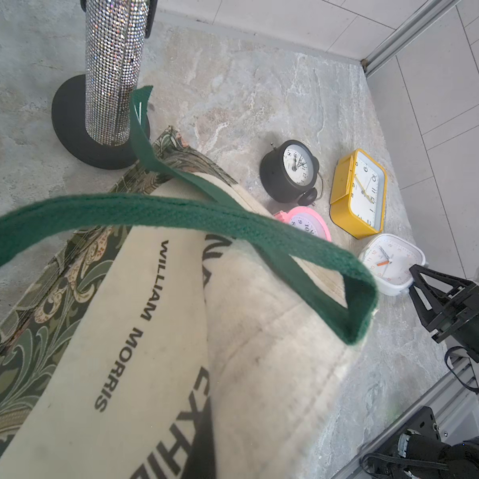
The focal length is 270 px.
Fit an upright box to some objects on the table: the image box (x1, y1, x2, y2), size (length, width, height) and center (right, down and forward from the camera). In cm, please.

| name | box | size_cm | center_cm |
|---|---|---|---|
| black alarm clock | [259, 140, 319, 206] | [9.1, 8.8, 4.2] | [8.0, -9.8, 45.5] |

